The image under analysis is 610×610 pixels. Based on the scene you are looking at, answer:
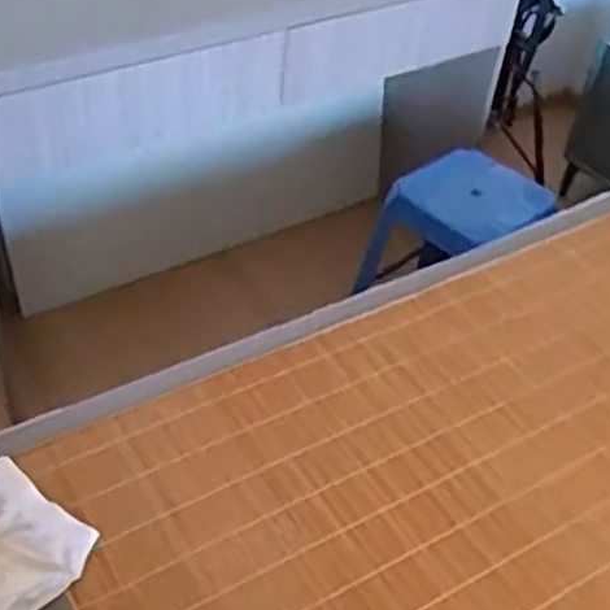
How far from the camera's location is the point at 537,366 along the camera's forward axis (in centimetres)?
125.9

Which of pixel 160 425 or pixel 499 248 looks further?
pixel 499 248

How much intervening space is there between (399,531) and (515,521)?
142 mm

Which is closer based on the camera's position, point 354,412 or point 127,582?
point 127,582

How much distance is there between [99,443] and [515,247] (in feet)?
2.45

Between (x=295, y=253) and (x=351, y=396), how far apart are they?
1014 millimetres

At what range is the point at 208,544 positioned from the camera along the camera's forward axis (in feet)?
3.28

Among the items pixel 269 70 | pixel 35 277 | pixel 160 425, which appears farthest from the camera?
pixel 35 277

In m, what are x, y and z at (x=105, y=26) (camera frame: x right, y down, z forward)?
(-0.403, -0.563, 1.737)

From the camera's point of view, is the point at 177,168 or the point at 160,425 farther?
the point at 177,168

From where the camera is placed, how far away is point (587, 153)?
2.44m

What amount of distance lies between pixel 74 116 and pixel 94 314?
2.677ft

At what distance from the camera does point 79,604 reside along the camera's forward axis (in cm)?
93.0

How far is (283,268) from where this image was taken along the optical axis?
2.17 m

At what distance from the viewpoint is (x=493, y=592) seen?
0.99 metres

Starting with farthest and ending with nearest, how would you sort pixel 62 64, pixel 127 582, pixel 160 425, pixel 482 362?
1. pixel 62 64
2. pixel 482 362
3. pixel 160 425
4. pixel 127 582

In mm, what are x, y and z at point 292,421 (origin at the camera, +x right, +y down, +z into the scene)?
(-16, 151, 1143)

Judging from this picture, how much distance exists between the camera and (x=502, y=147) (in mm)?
2771

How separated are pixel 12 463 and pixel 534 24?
5.845 ft

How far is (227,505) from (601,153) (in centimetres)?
176.8

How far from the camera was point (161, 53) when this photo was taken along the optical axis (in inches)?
57.05

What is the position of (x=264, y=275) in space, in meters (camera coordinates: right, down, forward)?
(-0.103, -0.073, 2.181)

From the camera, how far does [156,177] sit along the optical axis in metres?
1.69
